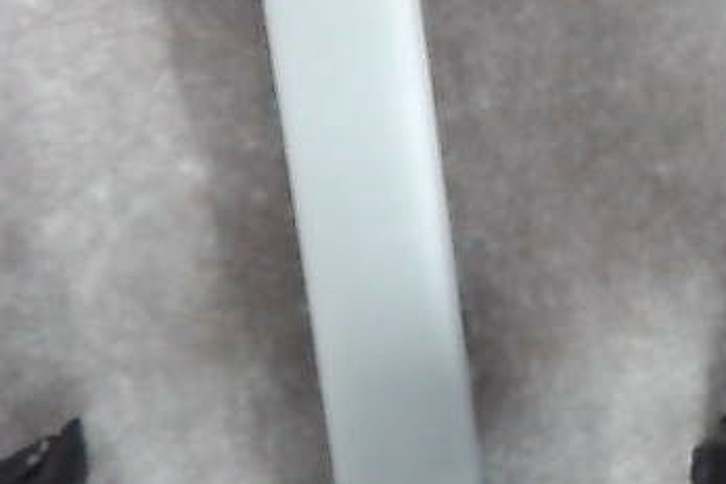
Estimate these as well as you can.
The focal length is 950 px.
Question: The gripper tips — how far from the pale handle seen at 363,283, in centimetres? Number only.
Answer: 2.7

